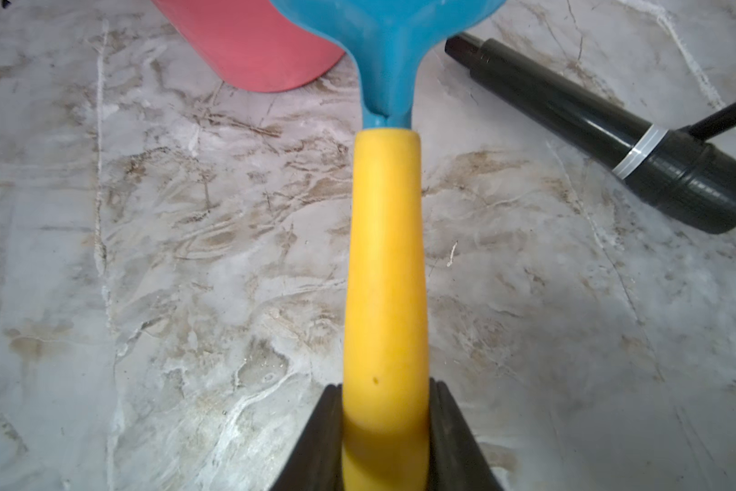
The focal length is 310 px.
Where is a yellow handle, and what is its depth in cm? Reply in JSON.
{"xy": [385, 387], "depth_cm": 7.0}
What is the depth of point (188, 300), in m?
0.232
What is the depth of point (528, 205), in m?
0.230
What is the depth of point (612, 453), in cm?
17.5
